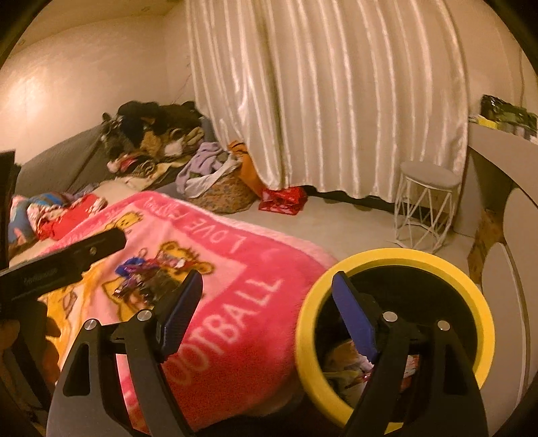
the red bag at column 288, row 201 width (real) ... 19 cm.
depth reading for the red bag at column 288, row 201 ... 151 cm.
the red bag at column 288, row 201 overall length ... 34 cm.
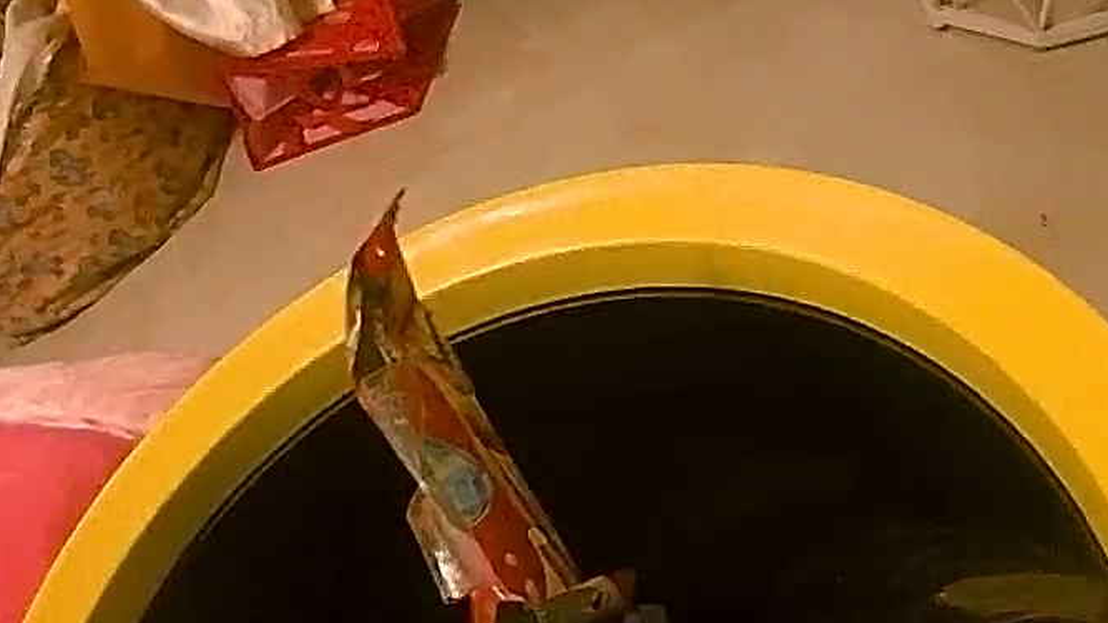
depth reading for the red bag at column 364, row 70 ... 138 cm.
